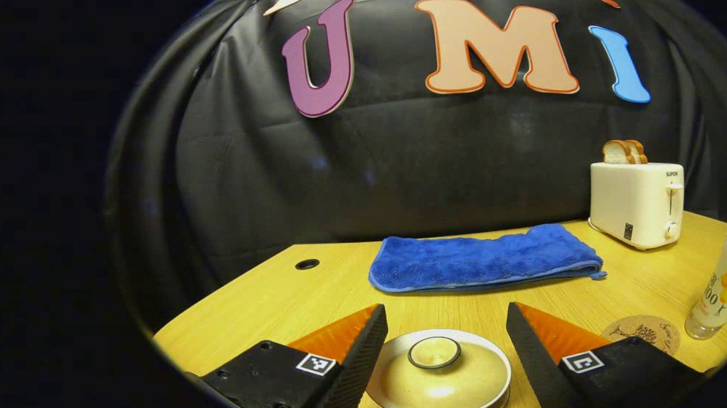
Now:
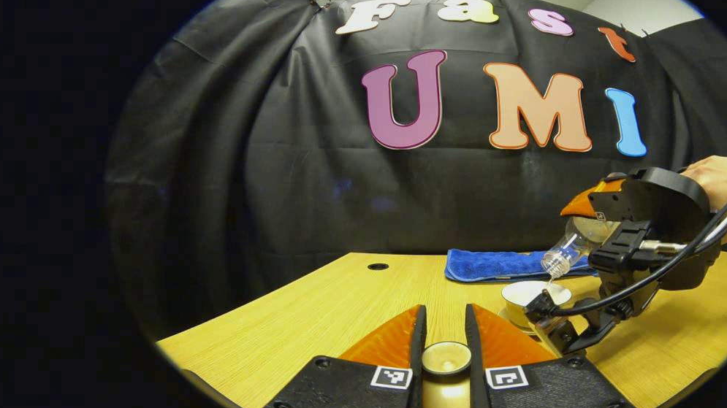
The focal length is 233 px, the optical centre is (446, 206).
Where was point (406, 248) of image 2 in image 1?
[353, 234]
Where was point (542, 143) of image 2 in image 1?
[506, 83]
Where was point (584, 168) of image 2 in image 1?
[572, 115]
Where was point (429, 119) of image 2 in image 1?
[342, 71]
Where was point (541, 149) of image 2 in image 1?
[505, 91]
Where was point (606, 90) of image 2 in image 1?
[590, 28]
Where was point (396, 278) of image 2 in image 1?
[315, 283]
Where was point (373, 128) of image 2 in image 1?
[295, 99]
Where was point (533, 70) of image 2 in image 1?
[487, 5]
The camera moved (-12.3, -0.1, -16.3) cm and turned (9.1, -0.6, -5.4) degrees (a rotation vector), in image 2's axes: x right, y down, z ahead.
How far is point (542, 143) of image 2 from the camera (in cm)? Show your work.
Match in image 1: (506, 83)
Lens distortion: too large to triangulate
Depth ≈ 60.8 cm
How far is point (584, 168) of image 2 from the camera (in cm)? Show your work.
Match in image 1: (572, 115)
Lens distortion: too large to triangulate
Depth ≈ 61.3 cm
